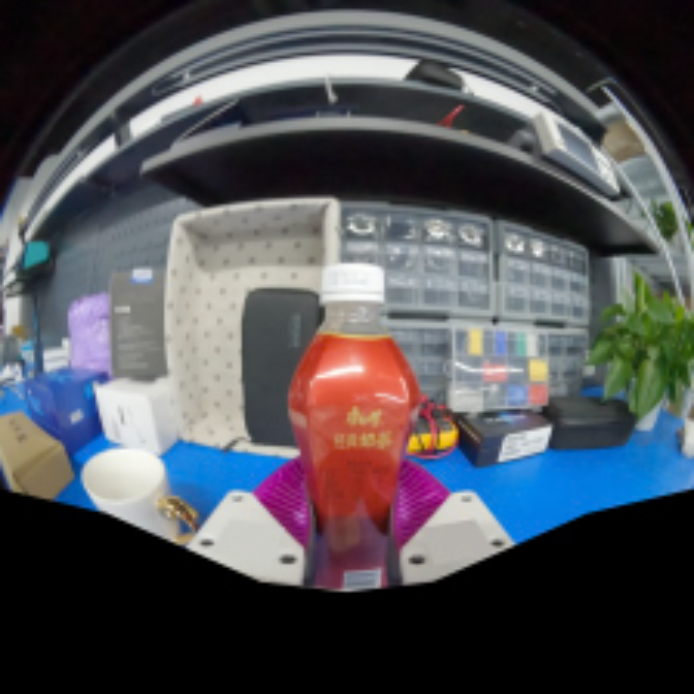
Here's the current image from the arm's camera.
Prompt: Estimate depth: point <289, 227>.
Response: 37.8 centimeters.

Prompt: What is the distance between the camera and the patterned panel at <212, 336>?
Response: 41.1 centimeters.

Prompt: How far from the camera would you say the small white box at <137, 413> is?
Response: 29.1 centimeters.

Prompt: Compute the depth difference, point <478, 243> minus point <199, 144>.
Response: 15.0 centimeters.

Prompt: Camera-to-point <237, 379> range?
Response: 42.2 centimeters.

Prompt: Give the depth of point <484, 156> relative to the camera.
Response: 27.4 centimeters.

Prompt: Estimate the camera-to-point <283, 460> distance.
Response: 34.9 centimeters.

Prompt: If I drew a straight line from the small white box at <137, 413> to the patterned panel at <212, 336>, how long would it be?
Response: 18.3 centimeters.

